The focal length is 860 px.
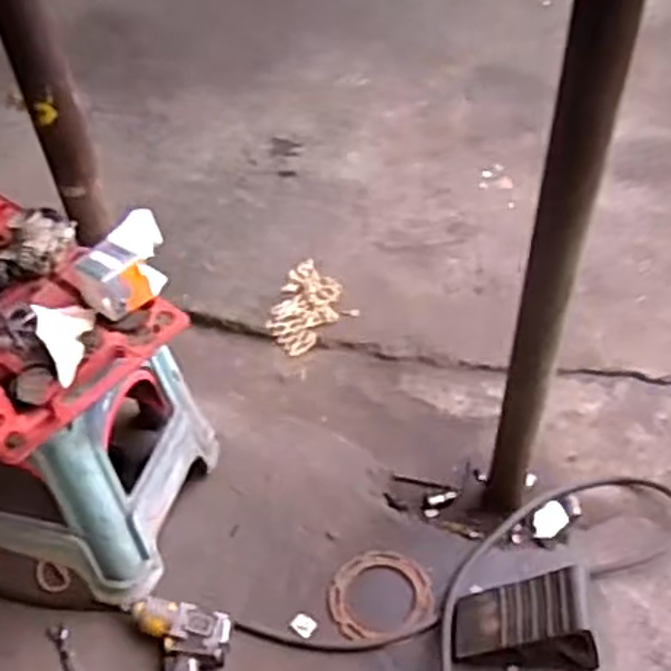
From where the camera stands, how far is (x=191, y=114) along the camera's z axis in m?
2.842

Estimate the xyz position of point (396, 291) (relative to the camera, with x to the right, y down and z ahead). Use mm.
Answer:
(154, -112, 2216)

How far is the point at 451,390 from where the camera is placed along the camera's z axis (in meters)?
2.041

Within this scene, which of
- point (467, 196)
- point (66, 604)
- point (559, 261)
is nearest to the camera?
point (559, 261)

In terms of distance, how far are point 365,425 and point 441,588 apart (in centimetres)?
46.9

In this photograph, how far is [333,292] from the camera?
7.234 ft

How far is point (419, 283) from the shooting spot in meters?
2.232

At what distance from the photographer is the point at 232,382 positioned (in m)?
2.030

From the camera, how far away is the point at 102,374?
48.84 inches

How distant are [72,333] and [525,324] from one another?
2.236ft

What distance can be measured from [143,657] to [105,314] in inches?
26.54

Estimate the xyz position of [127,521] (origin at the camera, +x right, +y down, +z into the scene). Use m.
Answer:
(-0.365, 0.326, 1.488)

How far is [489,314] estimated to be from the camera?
214.7 centimetres

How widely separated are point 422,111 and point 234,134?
61.8 centimetres

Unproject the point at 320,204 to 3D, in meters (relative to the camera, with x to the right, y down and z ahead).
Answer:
(-0.043, -0.358, 2.410)

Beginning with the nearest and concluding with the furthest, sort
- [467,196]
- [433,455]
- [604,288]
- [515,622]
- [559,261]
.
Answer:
[559,261], [515,622], [433,455], [604,288], [467,196]

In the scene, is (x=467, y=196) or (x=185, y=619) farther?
(x=467, y=196)

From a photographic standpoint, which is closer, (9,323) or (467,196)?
(9,323)

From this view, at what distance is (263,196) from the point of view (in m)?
2.465

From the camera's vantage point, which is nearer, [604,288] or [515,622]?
[515,622]

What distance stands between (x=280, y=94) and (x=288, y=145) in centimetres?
34.4

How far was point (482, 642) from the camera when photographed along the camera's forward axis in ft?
4.803

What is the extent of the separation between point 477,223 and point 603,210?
378 millimetres
